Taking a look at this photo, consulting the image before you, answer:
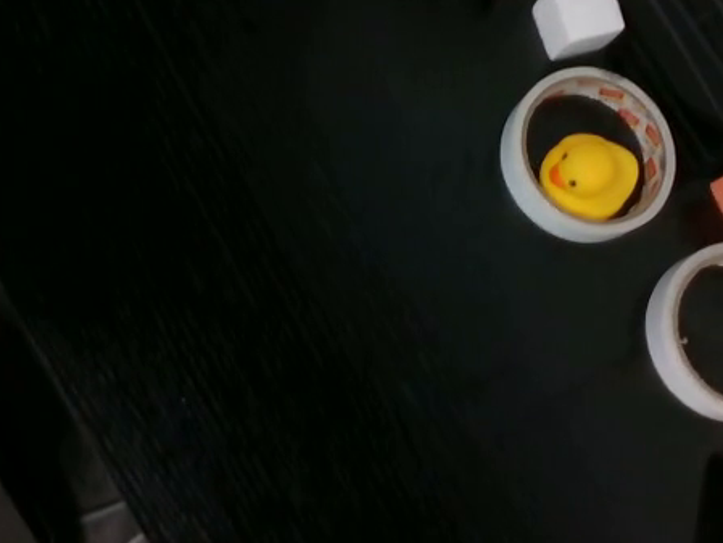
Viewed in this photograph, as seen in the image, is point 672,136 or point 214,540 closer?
point 214,540

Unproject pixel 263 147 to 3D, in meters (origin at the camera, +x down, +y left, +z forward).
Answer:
(-0.062, 0.049, 0.488)

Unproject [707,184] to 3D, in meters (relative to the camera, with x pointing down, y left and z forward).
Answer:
(-0.048, -0.193, 0.541)

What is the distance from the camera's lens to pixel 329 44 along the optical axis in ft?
1.66

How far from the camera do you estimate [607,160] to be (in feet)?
1.61

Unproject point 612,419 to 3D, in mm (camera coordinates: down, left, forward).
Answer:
(76, -128, 499)

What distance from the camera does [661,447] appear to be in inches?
19.74

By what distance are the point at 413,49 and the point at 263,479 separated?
235mm

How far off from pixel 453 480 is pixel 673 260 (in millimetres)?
173

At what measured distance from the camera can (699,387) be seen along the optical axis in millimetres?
496

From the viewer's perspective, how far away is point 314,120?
1.631 ft

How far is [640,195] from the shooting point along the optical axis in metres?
0.53

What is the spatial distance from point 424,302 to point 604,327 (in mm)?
98

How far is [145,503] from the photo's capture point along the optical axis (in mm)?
442

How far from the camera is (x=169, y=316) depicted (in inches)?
18.13

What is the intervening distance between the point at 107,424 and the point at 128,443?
0.01m

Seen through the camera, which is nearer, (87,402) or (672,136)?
(87,402)

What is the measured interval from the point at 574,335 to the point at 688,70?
158mm

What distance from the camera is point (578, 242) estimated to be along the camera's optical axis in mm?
515

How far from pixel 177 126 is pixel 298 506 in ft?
0.63
